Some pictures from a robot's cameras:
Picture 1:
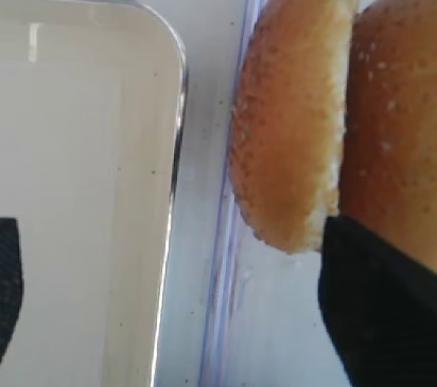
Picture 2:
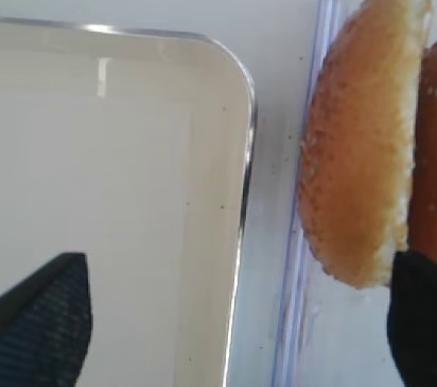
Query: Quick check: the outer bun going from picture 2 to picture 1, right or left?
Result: Left
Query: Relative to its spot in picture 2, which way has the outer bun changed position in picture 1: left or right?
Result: Left
